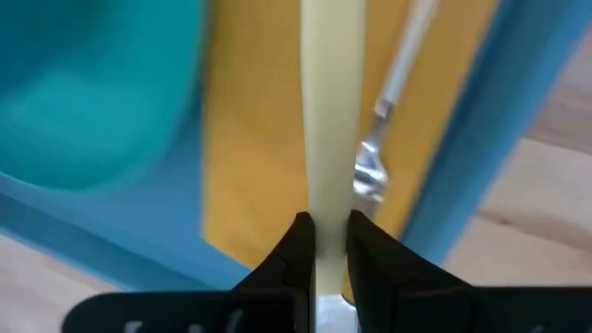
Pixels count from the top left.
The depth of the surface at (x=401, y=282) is 6.0 cm.
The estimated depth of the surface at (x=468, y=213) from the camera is 12.9 cm.
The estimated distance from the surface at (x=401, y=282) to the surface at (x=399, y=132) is 8.3 cm.
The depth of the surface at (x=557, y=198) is 13.6 cm.
